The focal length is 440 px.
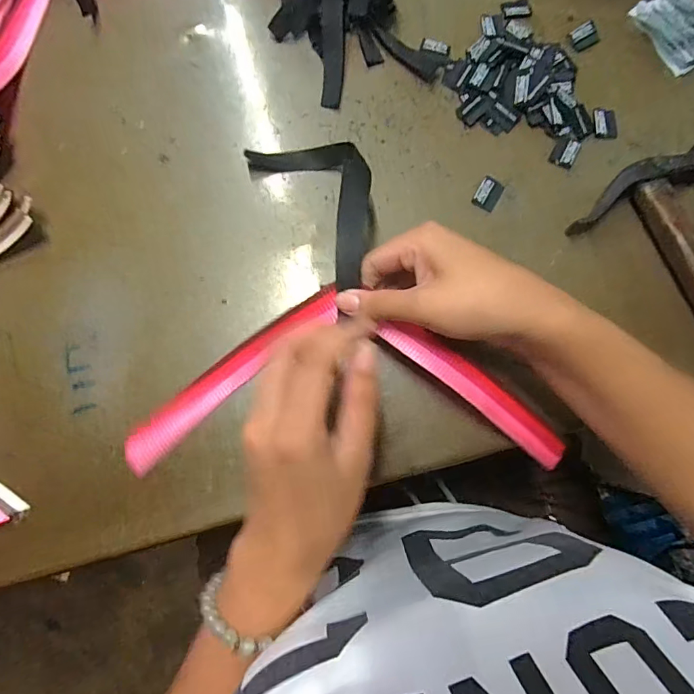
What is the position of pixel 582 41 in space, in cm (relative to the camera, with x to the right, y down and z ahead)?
(20.2, -26.2, 37.6)

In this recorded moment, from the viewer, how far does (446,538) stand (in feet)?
1.00

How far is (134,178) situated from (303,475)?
28.1cm

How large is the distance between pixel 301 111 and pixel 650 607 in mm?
381

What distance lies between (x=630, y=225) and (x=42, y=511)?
1.585 ft

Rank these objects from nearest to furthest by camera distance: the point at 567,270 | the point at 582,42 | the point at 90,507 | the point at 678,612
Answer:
the point at 678,612, the point at 90,507, the point at 567,270, the point at 582,42

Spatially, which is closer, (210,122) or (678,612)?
(678,612)

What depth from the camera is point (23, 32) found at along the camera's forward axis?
35.9cm

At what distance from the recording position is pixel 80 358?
0.32 meters

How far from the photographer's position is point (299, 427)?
0.20 m

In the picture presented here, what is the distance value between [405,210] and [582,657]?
0.954ft

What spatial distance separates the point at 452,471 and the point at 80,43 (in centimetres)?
52.3

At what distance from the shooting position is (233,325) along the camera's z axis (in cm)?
32.9

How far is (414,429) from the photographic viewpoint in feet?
1.04

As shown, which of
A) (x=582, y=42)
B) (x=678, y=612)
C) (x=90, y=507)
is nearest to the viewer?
(x=678, y=612)

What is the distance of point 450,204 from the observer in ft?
1.14

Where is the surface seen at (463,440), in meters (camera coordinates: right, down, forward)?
(0.085, 0.068, 0.321)

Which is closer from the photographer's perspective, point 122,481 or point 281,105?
point 122,481

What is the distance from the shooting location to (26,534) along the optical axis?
11.85 inches

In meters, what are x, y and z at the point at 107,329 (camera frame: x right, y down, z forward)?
(-0.178, -0.013, 0.328)

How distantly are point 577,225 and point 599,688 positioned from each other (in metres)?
0.30

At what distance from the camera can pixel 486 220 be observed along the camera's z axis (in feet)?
1.13

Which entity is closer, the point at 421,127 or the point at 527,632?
the point at 527,632
